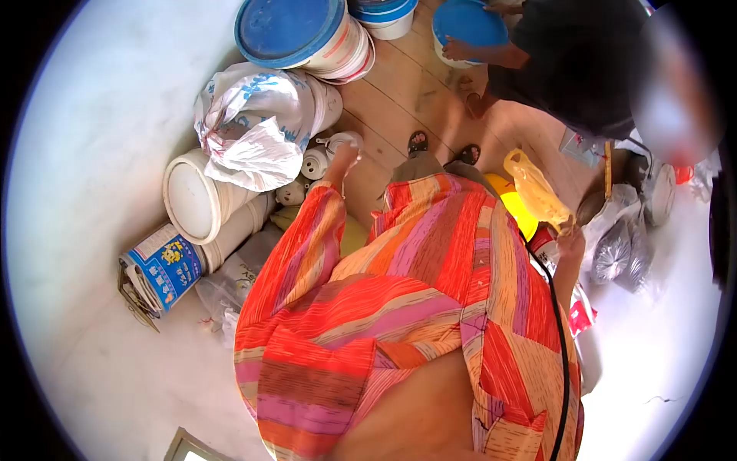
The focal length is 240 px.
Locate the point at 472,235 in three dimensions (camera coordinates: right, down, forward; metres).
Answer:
(0.131, 0.006, 0.276)

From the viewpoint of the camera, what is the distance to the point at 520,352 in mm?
154

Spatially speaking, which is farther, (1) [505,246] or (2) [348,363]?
(1) [505,246]

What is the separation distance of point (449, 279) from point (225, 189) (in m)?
0.75

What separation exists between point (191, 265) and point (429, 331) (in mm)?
953

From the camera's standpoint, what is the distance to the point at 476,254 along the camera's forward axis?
0.24 m

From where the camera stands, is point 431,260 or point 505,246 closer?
point 431,260

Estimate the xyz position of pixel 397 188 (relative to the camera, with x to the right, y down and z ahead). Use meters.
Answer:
(0.060, -0.090, 0.481)

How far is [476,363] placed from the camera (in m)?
0.14

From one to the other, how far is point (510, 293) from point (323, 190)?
36.9cm

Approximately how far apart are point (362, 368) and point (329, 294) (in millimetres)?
78

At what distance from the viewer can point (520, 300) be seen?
0.629 ft

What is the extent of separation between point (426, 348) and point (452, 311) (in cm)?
4.6

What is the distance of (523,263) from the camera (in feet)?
0.76

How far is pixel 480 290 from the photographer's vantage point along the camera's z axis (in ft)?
0.64

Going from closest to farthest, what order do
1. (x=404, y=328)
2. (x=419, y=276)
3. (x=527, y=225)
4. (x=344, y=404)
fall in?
(x=344, y=404) < (x=404, y=328) < (x=419, y=276) < (x=527, y=225)

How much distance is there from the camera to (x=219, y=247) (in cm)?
88.4

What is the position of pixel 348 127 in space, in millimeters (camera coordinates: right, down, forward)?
(-107, -568, 1201)

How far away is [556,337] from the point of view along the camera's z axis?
15.7 centimetres

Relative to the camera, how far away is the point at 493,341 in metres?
0.16

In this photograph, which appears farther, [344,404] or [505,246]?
[505,246]

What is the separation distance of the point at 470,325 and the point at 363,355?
0.09m

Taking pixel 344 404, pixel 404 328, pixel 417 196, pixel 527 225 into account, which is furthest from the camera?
pixel 527 225
